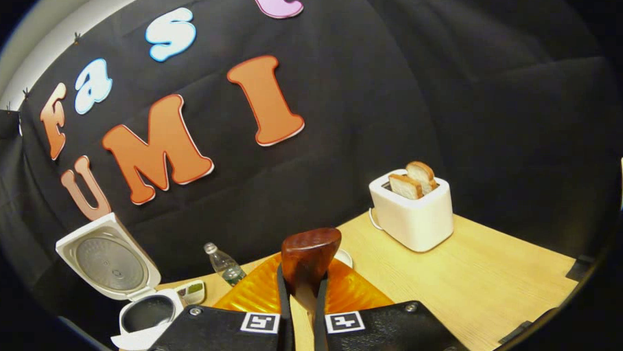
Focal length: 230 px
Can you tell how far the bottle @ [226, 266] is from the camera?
46.0 centimetres
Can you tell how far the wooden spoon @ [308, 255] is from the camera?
9.9 centimetres
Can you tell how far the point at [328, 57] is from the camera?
62.3 centimetres
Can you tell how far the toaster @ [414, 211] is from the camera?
38.7 centimetres
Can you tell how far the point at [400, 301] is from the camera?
33.4 centimetres
